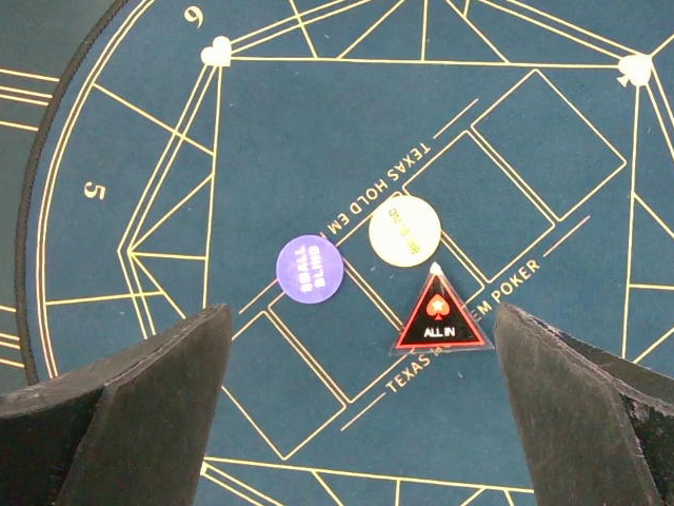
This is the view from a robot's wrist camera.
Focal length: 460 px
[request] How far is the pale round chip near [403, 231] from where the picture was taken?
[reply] It's roughly 31.0 cm from the lens.
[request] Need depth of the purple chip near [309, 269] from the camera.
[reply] Around 32.1 cm.
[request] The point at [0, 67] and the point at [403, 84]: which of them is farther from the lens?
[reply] The farther one is the point at [0, 67].
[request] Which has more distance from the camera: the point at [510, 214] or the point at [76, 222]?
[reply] My answer is the point at [76, 222].
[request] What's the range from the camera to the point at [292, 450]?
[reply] About 32.1 cm.
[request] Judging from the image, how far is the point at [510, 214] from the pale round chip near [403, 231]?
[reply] I get 7.3 cm.
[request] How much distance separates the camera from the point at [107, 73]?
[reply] The camera is 35.2 cm from the point at [107, 73].
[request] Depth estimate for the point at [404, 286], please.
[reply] Estimated at 31.3 cm.
